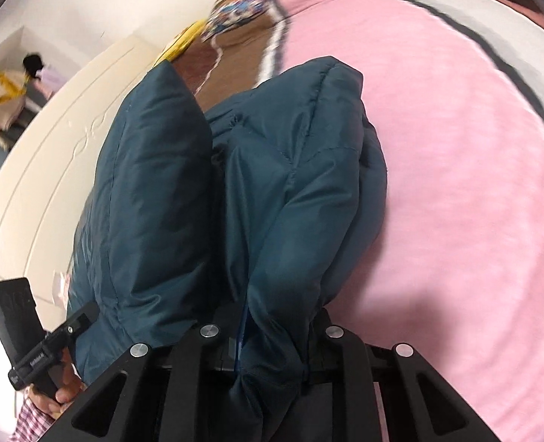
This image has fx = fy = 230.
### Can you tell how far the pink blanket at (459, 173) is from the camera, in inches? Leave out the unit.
5.5

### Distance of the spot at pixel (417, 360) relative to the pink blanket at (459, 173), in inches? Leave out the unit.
6.1

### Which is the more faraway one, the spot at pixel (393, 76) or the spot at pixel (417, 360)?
spot at pixel (393, 76)

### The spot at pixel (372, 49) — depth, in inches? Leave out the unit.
9.7

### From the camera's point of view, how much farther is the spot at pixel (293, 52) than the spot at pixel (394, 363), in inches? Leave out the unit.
12.5

